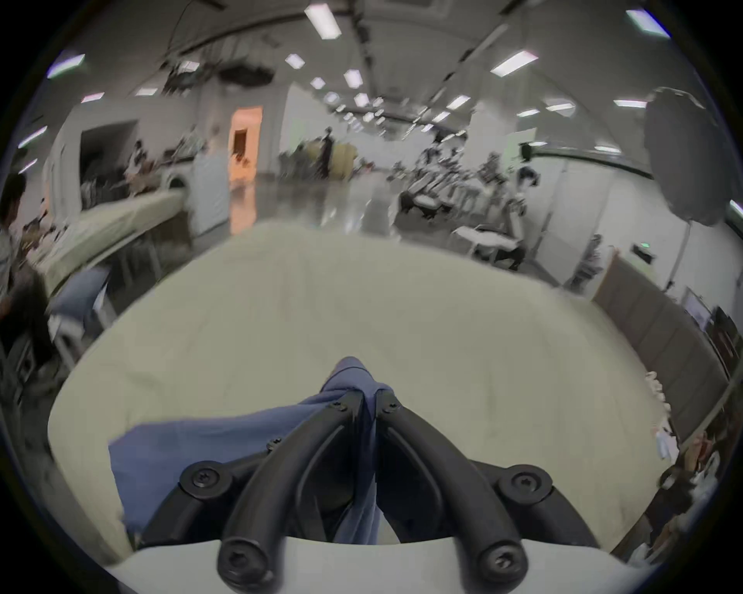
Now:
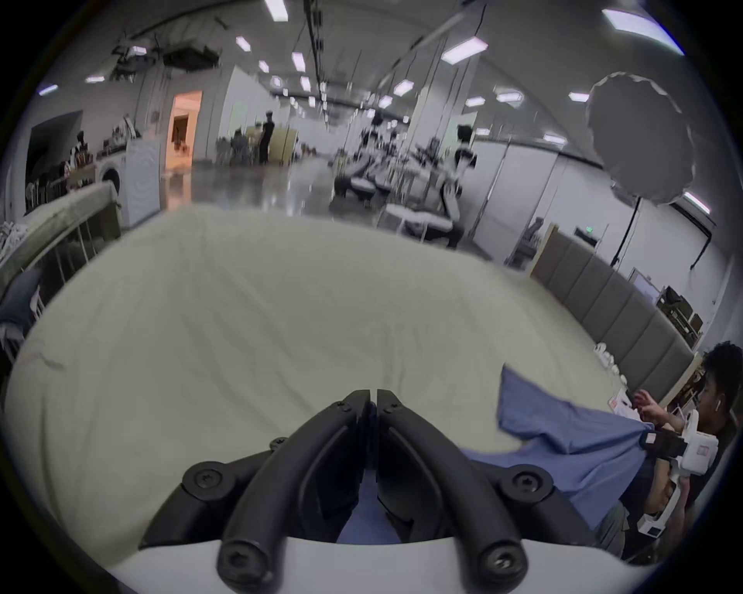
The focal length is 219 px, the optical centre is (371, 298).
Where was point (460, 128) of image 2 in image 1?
[521, 146]
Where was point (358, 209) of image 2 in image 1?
[423, 227]
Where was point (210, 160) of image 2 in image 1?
[273, 174]
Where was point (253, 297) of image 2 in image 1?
[376, 325]
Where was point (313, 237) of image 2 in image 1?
[408, 264]
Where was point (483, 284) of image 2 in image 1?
[556, 312]
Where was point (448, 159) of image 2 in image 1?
[511, 178]
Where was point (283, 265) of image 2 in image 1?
[392, 293]
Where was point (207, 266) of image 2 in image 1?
[319, 290]
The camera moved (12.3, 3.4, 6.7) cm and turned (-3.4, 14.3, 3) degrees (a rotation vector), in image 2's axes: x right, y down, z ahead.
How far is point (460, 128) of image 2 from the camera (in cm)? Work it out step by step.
In image 1: (521, 146)
Lens distortion: too large to triangulate
Depth ≈ 190.7 cm
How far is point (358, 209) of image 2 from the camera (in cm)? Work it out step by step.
In image 1: (423, 227)
Lens distortion: small
With the camera's turn undone = (423, 227) rotated by (3.4, -14.3, -3) degrees = (364, 213)
Disparity in x = 364 − 358 = 6 px, too small to triangulate
Depth ≈ 317.7 cm
